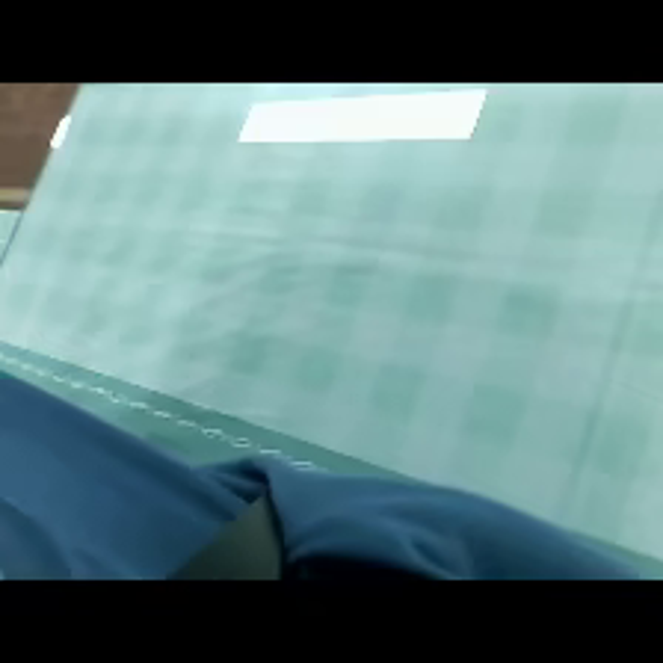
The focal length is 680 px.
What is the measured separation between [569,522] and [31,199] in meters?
0.763

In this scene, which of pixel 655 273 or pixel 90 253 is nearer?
pixel 655 273

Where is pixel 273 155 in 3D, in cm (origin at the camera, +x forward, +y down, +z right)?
(68.0, -21.4, -1.4)

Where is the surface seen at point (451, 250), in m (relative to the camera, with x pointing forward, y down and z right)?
(0.540, -0.094, 0.130)

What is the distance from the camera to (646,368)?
1.417 ft

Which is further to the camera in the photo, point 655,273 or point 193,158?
point 193,158

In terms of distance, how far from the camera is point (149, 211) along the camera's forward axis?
758mm

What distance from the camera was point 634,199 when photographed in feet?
1.567

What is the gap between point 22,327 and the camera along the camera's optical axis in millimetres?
818

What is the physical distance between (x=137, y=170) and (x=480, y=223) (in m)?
0.433

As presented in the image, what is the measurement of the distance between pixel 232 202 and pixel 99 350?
0.213 m

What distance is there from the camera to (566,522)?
0.424m

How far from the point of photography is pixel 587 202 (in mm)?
495

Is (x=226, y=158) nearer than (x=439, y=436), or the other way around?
(x=439, y=436)

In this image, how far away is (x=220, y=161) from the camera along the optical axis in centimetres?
72.0

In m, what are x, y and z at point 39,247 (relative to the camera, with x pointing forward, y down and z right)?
(0.851, -0.152, -0.310)

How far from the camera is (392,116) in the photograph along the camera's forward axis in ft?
2.011

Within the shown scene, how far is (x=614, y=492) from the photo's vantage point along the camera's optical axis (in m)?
0.416

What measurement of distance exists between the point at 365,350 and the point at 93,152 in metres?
0.504

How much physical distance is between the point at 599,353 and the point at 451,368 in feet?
0.329

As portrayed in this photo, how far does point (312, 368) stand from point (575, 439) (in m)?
0.217
